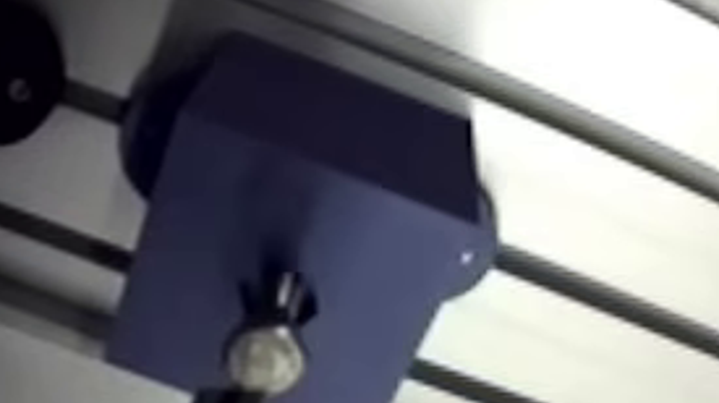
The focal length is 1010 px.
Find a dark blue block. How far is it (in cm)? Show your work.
Pixel: (317, 181)
Edges: (155, 191), (445, 295)
Size in the image = sqrt((445 - 155)^2 + (295 - 191)^2) = 308 px
Real size: about 7.4 cm
Depth = focal length * real size / size in the image = 1010 * 7.4 / 308 = 24.3 cm
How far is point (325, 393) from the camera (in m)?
0.260
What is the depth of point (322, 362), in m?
0.255
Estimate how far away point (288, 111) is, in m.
0.245
